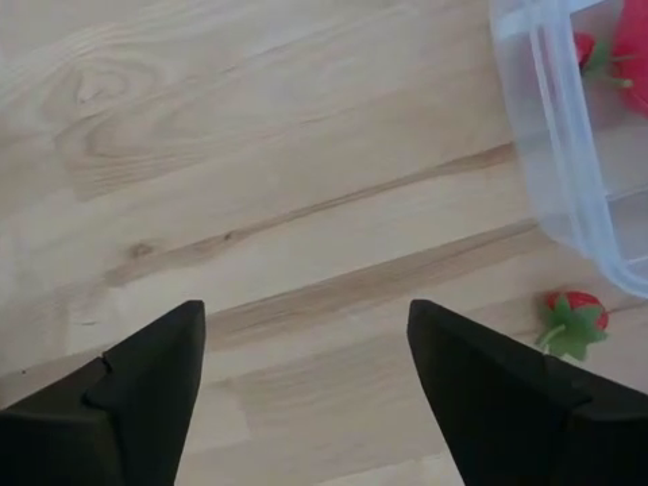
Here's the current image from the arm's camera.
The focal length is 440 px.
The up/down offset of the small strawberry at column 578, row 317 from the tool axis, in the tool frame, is 6.5 cm down.
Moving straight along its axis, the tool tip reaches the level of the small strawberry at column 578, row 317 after 11.9 cm.
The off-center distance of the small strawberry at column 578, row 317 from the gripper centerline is 16.2 cm to the right.
